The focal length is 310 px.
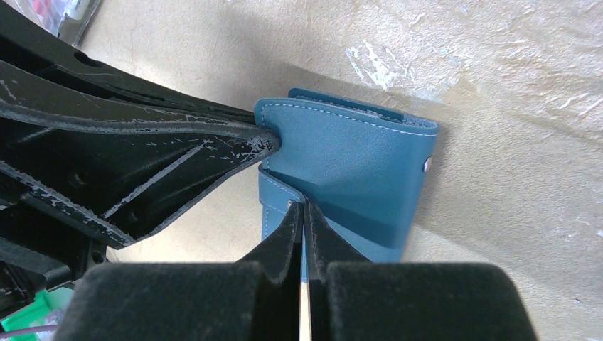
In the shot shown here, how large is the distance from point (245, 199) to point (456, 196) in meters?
0.13

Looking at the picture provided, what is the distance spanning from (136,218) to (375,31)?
129 millimetres

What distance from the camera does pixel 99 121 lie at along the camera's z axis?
0.10 metres

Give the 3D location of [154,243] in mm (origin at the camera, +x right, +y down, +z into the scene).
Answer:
(-158, 70, 318)

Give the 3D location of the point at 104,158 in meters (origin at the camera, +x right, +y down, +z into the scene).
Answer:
(-0.077, -0.007, 0.116)

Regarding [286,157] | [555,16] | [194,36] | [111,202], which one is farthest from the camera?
[194,36]

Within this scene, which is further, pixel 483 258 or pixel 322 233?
pixel 483 258

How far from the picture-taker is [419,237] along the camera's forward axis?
0.15 m

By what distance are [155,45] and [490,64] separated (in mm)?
193

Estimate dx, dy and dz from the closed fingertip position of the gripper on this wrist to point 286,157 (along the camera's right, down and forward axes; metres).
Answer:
(-0.008, -0.024, 0.001)

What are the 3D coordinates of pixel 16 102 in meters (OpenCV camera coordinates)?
(-0.080, -0.020, 0.084)

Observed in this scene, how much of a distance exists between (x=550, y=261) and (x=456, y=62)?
0.09m

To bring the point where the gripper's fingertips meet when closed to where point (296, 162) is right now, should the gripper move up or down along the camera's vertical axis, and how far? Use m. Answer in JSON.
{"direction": "up", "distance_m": 0.022}

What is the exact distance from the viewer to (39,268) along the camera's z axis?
0.376 ft

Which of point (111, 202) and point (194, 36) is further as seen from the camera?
point (194, 36)

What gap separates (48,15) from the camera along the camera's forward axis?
0.23m

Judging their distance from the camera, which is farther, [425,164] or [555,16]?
[425,164]

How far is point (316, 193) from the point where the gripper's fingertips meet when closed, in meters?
0.009

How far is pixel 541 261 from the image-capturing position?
0.401 ft

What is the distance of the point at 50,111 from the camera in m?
0.09

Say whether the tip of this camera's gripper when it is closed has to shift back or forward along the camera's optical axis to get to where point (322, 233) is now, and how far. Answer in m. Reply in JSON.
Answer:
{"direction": "back", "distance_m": 0.048}

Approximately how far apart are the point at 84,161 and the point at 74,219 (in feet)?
0.07

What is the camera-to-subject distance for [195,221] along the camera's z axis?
0.26 meters

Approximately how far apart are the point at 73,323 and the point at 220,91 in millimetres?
169

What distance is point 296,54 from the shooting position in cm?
14.7

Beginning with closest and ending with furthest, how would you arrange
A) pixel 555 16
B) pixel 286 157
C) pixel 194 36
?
pixel 555 16, pixel 286 157, pixel 194 36

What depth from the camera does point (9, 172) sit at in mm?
94
